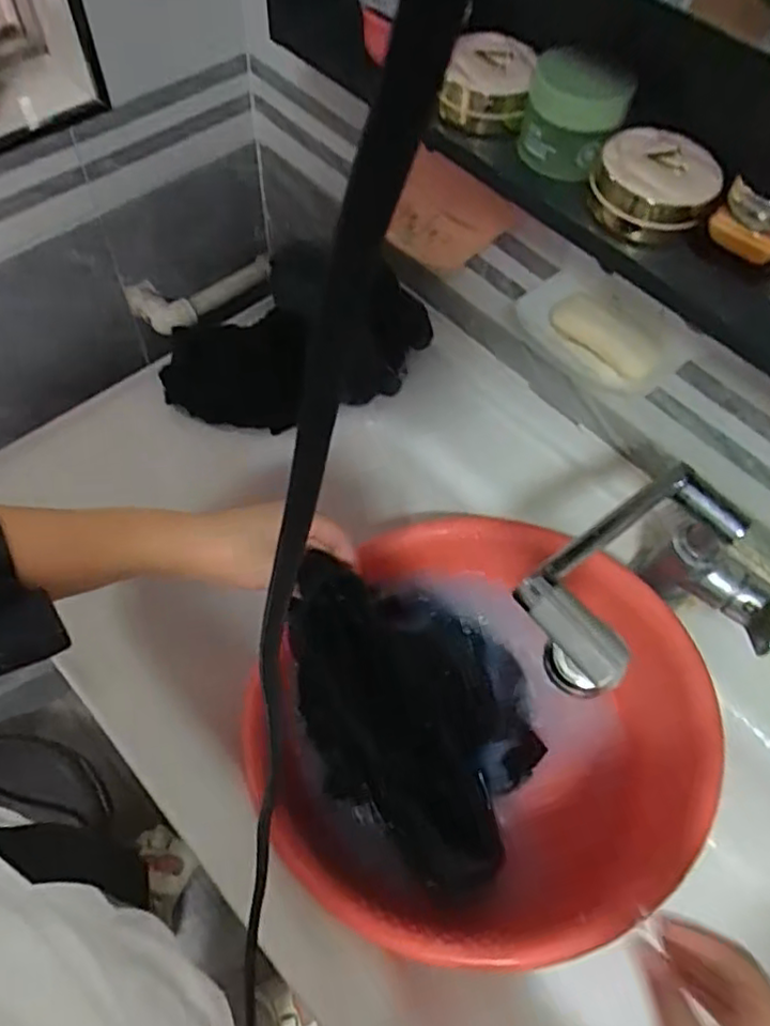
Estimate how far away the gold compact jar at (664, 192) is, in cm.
43.8
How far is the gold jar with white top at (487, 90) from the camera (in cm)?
48.2
